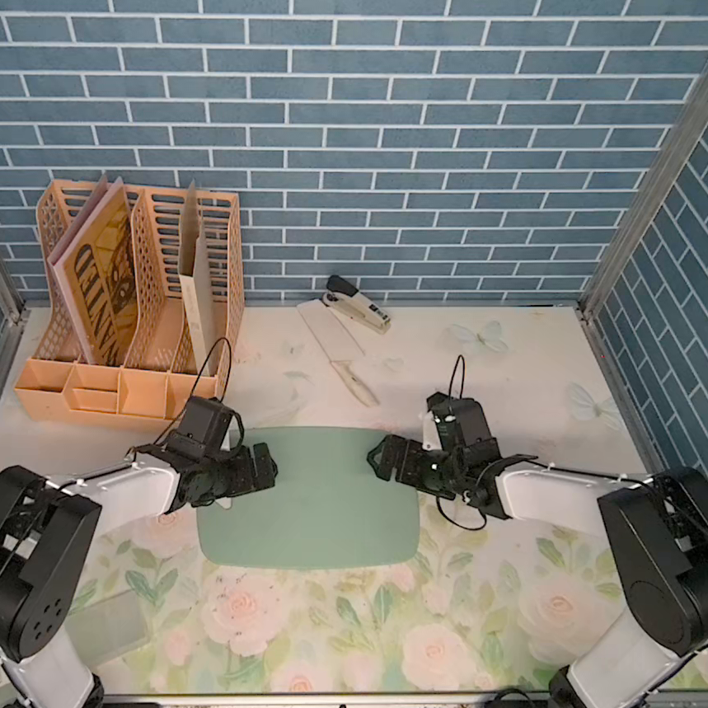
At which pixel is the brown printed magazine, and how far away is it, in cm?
(94, 264), 95.3 cm
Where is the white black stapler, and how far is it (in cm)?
(339, 295), 121.1 cm
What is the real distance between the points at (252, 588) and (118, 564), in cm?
20.2
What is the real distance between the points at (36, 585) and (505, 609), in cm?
66.4
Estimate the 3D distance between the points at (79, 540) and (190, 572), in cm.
43.7
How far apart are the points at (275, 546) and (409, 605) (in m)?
0.208
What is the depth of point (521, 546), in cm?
91.5
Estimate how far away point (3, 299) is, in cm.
122.8
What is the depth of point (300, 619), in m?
0.848
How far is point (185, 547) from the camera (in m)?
0.909
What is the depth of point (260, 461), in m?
0.871
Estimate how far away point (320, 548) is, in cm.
91.3
